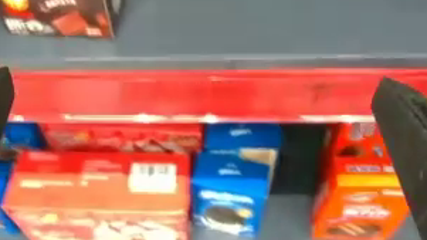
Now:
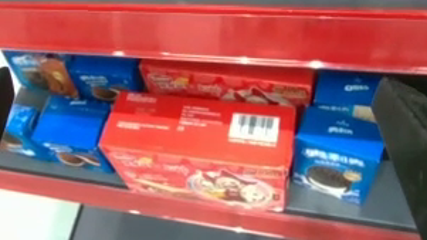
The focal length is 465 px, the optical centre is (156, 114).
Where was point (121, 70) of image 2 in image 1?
[22, 130]
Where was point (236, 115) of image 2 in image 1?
[135, 165]
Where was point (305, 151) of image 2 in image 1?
[201, 193]
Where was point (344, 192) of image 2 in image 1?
[239, 228]
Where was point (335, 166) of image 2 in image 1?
[229, 205]
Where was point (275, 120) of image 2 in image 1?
[172, 166]
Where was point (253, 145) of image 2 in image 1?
[153, 192]
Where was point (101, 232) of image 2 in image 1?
out of view
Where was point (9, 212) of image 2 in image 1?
out of view
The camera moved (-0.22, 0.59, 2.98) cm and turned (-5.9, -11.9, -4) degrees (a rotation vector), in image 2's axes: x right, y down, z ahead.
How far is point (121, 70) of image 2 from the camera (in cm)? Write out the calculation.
Match in image 1: (22, 130)
Lens distortion: small
With the camera's turn undone = (22, 130) rotated by (5.9, 11.9, 4) degrees = (123, 76)
Shift in y = 76 - 70 = 6 px, too small to triangulate
Depth by eye ≈ 72.1 cm
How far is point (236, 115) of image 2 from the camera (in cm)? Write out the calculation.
Match in image 1: (135, 165)
Lens distortion: small
With the camera's turn undone = (135, 165) rotated by (5.9, 11.9, 4) degrees = (230, 119)
Shift in x = 230 - 236 = -6 px, too small to triangulate
Depth by eye ≈ 57.8 cm
